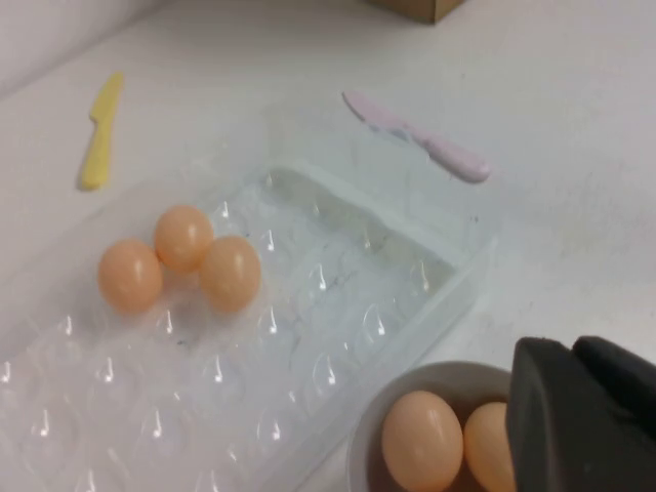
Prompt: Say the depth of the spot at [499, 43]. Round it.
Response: 63 cm

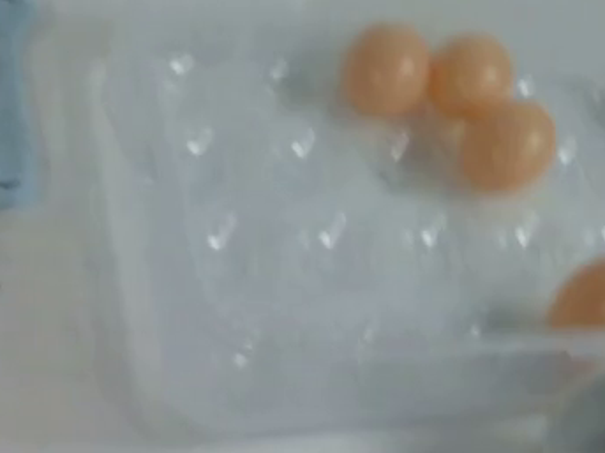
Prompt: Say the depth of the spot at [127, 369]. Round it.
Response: 38 cm

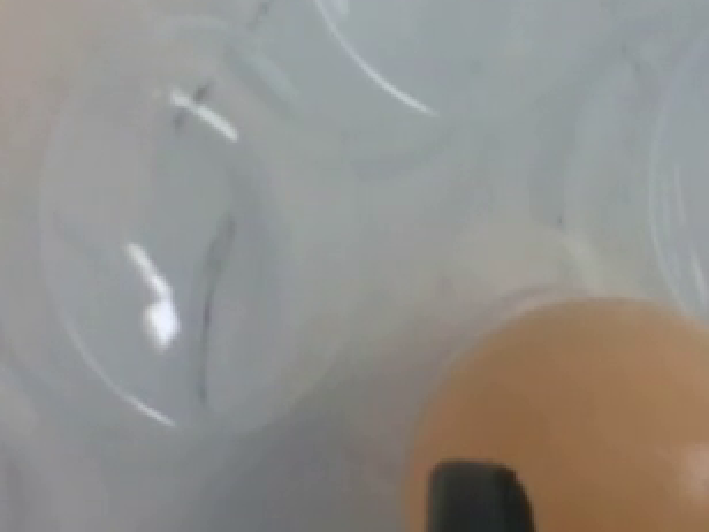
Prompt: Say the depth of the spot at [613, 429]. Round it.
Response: 14 cm

